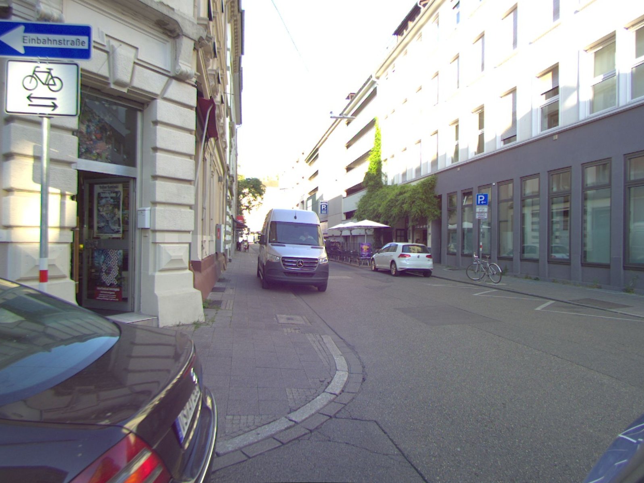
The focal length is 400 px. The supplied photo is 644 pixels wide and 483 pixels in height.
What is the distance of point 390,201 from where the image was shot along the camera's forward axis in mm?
25818

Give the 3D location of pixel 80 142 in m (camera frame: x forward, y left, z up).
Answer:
(5.93, 3.65, 1.45)

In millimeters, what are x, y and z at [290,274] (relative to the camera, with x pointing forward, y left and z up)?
(11472, 901, -908)

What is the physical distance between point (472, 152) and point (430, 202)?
158 inches

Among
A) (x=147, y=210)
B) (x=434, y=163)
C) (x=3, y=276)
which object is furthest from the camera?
(x=434, y=163)

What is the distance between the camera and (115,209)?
21.1 feet

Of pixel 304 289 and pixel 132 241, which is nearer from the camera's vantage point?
pixel 132 241

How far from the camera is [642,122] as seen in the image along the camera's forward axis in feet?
37.0

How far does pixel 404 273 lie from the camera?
59.8 feet

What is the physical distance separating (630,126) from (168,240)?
504 inches

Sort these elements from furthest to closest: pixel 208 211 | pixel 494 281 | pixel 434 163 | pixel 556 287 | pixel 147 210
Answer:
pixel 434 163
pixel 494 281
pixel 556 287
pixel 208 211
pixel 147 210

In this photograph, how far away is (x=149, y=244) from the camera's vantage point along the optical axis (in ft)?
20.4

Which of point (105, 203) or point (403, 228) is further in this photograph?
point (403, 228)

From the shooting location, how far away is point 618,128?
12.0 m

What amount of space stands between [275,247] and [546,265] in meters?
10.0

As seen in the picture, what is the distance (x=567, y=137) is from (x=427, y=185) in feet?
31.5

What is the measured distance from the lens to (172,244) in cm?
638

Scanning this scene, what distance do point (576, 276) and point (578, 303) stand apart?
418 centimetres

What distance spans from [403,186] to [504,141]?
27.5ft

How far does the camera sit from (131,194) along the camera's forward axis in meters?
6.27

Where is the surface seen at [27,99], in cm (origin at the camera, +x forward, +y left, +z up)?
(325, 246, 114)

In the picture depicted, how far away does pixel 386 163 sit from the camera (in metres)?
31.7
